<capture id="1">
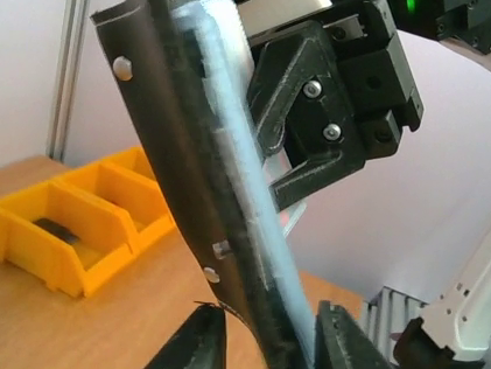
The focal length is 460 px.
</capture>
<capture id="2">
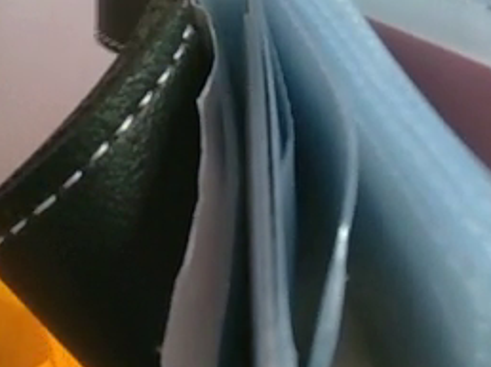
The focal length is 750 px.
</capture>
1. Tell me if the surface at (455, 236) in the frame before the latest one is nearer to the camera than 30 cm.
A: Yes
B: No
B: No
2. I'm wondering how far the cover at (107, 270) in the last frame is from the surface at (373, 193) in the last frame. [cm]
2.9 cm.
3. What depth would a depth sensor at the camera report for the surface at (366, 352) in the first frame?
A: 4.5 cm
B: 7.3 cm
B: 7.3 cm
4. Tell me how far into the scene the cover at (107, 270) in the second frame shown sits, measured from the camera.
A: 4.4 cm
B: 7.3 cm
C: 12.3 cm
B: 7.3 cm
